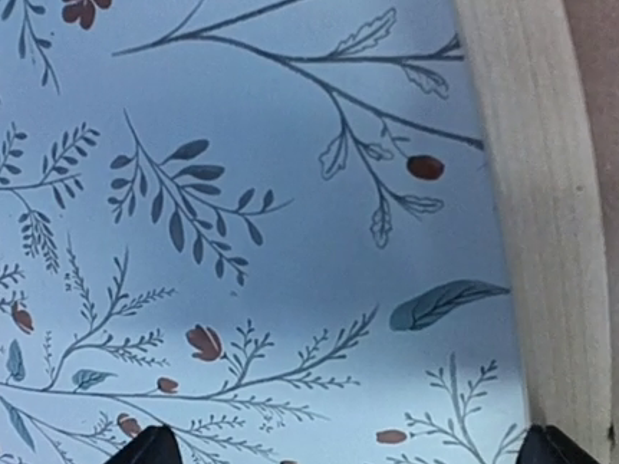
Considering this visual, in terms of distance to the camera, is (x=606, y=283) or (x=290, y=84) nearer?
(x=606, y=283)

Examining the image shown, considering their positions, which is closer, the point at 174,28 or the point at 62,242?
the point at 174,28

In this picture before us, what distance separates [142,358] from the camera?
0.487 ft

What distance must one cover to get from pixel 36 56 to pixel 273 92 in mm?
79

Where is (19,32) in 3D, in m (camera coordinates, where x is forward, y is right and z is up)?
(0.127, -0.092, 0.061)

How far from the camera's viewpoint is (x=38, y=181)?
140 mm

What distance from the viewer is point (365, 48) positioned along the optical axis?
102 millimetres

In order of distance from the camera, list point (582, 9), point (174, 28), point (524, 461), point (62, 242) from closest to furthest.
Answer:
1. point (582, 9)
2. point (524, 461)
3. point (174, 28)
4. point (62, 242)

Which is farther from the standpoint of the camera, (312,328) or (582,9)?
(312,328)

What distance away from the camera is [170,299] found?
0.138 meters

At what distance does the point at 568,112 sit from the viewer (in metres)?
0.072

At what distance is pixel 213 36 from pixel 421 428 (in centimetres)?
11.7

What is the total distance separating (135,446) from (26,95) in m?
0.110

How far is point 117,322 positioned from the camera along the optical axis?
0.483 feet

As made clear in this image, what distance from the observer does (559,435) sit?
82 mm

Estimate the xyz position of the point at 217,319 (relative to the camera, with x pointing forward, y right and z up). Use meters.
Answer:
(0.135, -0.026, -0.025)

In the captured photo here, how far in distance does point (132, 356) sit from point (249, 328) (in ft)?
0.154

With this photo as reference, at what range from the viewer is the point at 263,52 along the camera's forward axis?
4.26 inches

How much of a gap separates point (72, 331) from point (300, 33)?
12.4cm

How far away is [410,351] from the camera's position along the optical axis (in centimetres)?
12.1

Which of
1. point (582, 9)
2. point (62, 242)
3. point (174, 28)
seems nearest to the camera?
point (582, 9)

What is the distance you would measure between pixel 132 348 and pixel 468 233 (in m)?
0.109

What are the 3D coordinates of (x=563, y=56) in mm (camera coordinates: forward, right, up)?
(70, 42, 29)
